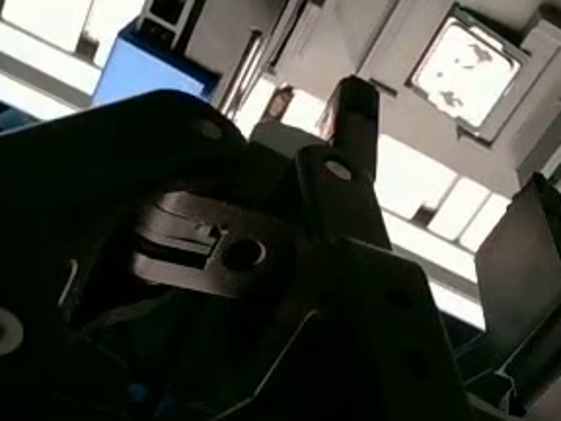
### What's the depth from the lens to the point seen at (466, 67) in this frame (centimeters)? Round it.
29 centimetres

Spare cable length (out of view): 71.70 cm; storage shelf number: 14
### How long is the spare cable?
71.70 cm

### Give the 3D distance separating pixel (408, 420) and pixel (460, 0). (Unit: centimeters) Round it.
24 centimetres

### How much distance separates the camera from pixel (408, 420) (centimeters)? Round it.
7 centimetres

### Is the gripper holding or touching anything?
It's too dark to tell for sure.

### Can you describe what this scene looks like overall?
Dark mechanical parts with round holes fill much of the view, seen close up and in shadow. Behind them is a tilted, brighter background with pale grey surfaces, glaring white areas and a blue object.

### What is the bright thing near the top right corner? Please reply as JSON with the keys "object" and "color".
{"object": "squarish panel with dark blotches and a dark frame", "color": "white"}

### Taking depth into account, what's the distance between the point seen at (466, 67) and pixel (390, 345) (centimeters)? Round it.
23 centimetres

